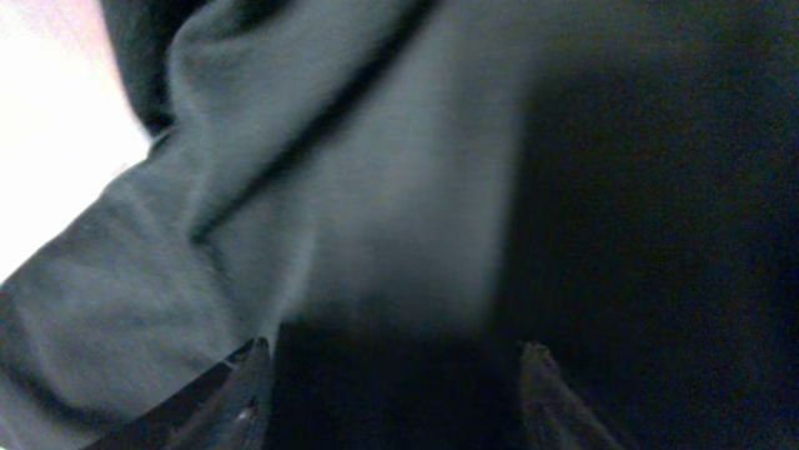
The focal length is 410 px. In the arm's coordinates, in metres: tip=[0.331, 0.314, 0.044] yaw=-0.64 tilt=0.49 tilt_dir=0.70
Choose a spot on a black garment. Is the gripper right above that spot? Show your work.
Black garment: at (442, 173)
Going straight down, the gripper lands at: (389, 357)
Error right in the image ≈ 0.014 m
Error up in the image ≈ 0.049 m
Image right, in the arm's axes = (cos(yaw), sin(yaw)) = (cos(-0.64), sin(-0.64)) = (0.802, -0.597)
Image up, in the arm's axes = (-sin(yaw), cos(yaw)) = (0.597, 0.802)
Move = error right × image right + error up × image up = 0.014 × (0.802, -0.597) + 0.049 × (0.597, 0.802) = (0.040, 0.031) m
Goal = tip + move = (0.331, 0.314) + (0.040, 0.031) = (0.371, 0.345) m
Length of the move = √(0.040² + 0.031²) = 0.051 m
Lined up (within 0.02 m)? 0.051 ≥ 0.02, so no
